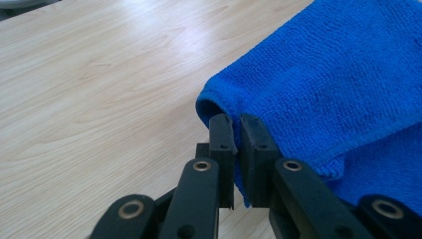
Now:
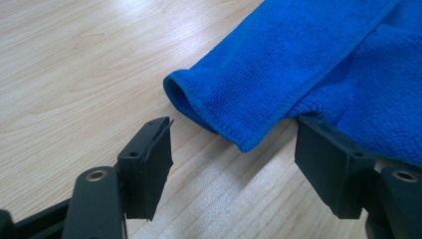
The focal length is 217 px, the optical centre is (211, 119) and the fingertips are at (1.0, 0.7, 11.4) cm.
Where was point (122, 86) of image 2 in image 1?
[125, 120]
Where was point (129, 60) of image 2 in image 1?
[133, 94]
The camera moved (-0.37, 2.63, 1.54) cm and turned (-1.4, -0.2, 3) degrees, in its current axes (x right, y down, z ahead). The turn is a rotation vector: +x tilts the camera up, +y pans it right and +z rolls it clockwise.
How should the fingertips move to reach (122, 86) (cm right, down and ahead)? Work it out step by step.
In image 1: (125, 120)
Lens distortion: small
With the camera's turn undone = (125, 120) rotated by (1.4, 0.2, -3) degrees = (126, 119)
Disparity in y = 119 - 86 = 33 px
Pixels from centre = 119 - 119 = 0 px
Depth = (focal length * move down - pixels from centre * move ahead) / disparity = (217 * 2.63 - 0 * 1.54) / 33 = (570.71 - 0) / 33 = 570.71 / 33 = 17.3 cm
Right of the camera = (x - centre x) * depth / focal length = (122 - 211) * 17.3 / 217 = -7.1 cm
Down from the camera = (y - centre y) * depth / focal length = (86 - 119) * 17.3 / 217 = -2.6 cm
From the fingertips = (right, down, depth) - fingertips = (-7.1, -2.6, 17.3) - (1.0, 0.7, 11.4) = (-8.1, -3.3, 5.9) cm
If I closed now, would that point be between the fingertips? no
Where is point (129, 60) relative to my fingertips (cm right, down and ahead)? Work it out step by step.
In image 1: (133, 94)
Lens distortion: small
With the camera's turn undone = (133, 94) rotated by (1.4, 0.2, -3) degrees = (132, 93)
Disparity in y = 93 - 60 = 33 px
Pixels from centre = 93 - 119 = -26 px
Depth = (focal length * move down - pixels from centre * move ahead) / disparity = (217 * 2.63 - (-26) * 1.54) / 33 = (570.71 - (-40.04)) / 33 = 610.75 / 33 = 18.5 cm
Right of the camera = (x - centre x) * depth / focal length = (129 - 211) * 18.5 / 217 = -7.0 cm
Down from the camera = (y - centre y) * depth / focal length = (60 - 119) * 18.5 / 217 = -5.0 cm
From the fingertips = (right, down, depth) - fingertips = (-7.0, -5.0, 18.5) - (1.0, 0.7, 11.4) = (-8.0, -5.7, 7.1) cm
If I closed now, would that point be between the fingertips? no
